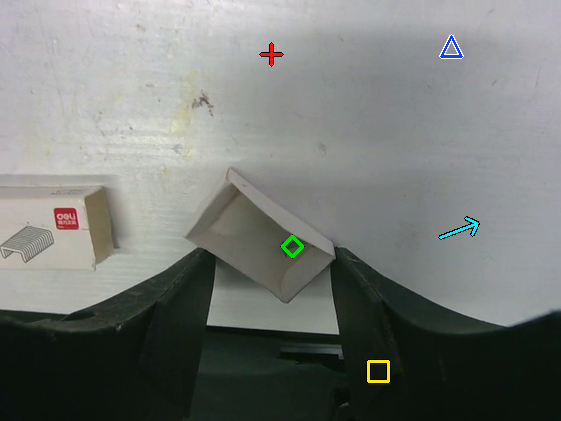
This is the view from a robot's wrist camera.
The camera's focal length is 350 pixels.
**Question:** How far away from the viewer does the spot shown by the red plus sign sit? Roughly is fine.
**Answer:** 115 millimeters

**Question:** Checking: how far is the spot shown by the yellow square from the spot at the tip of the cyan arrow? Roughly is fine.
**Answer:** 89 millimeters

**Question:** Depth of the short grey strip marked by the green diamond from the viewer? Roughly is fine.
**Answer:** 142 millimeters

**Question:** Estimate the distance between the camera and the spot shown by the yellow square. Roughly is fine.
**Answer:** 81 millimeters

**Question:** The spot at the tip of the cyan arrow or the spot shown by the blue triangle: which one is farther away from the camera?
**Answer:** the spot at the tip of the cyan arrow

